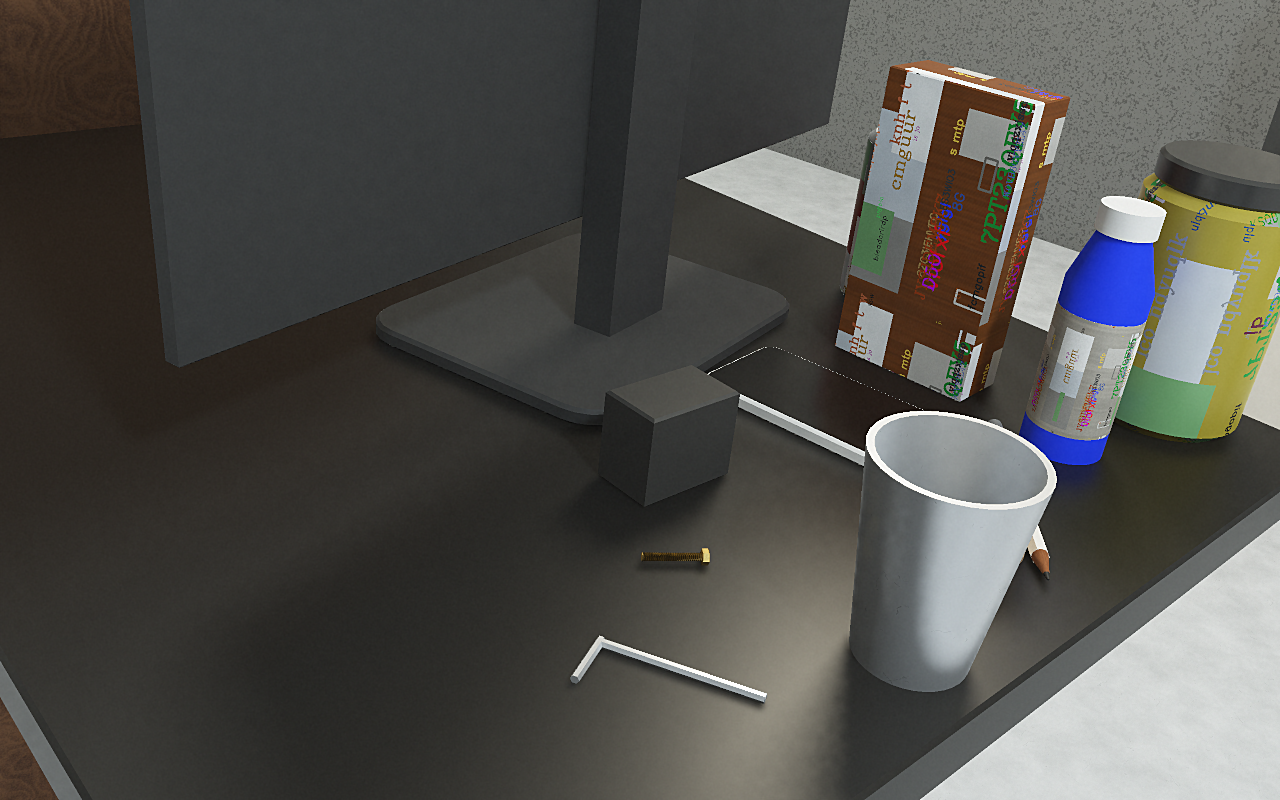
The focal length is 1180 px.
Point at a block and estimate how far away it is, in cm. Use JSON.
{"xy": [667, 434], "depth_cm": 52.1}
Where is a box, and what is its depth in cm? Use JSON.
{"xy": [948, 223], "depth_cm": 63.3}
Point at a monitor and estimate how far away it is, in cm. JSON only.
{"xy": [464, 163], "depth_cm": 55.2}
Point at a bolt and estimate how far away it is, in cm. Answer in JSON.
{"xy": [678, 556], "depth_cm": 49.6}
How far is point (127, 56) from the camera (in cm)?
93.2
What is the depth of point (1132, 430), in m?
0.651
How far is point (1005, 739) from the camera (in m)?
1.419
